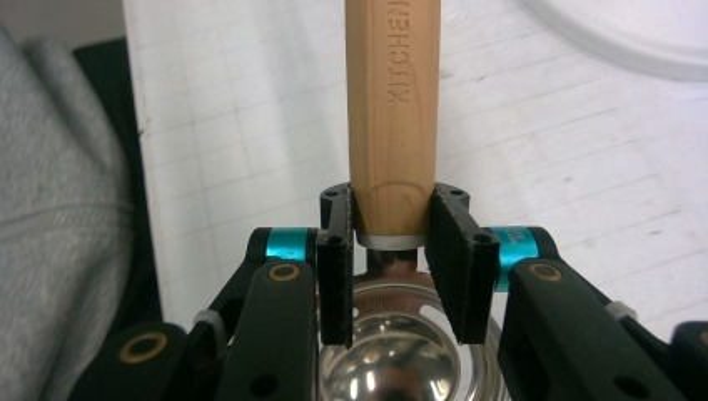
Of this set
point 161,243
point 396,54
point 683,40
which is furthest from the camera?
point 683,40

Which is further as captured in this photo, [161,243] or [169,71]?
[169,71]

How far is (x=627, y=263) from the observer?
0.168 meters

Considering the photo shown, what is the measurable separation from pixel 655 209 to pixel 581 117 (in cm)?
5.8

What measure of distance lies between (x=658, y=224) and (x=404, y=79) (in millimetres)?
162

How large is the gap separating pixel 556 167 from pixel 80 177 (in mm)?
274

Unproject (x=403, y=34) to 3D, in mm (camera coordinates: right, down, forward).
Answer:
(13, -42, 90)

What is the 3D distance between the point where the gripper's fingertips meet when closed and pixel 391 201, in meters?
0.015

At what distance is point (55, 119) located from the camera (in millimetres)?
220

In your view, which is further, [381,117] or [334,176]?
[334,176]

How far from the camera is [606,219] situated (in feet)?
0.572

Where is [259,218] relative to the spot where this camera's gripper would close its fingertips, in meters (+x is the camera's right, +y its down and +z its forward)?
(-0.054, 0.000, 0.065)

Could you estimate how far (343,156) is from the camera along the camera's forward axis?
18.8cm

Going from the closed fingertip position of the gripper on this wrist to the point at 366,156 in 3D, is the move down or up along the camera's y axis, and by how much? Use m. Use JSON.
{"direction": "up", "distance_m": 0.020}

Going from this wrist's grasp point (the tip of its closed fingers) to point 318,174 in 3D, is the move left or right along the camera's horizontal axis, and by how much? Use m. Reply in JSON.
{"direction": "left", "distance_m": 0.026}

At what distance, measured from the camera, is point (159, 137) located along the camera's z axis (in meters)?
0.193

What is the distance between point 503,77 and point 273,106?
5.09 inches

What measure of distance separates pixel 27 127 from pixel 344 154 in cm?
18.8

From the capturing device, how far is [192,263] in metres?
0.170

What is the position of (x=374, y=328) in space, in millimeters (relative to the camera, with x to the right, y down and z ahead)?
(6, 33, 95)

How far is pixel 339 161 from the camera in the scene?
0.187m

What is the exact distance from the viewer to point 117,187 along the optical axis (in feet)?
0.773

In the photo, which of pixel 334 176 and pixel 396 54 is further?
pixel 334 176

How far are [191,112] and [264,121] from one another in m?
0.041

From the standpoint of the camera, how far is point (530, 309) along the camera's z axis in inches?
2.39

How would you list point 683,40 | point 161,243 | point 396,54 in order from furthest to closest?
point 683,40, point 161,243, point 396,54

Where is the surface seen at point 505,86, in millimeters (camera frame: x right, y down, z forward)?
(85, -64, 200)
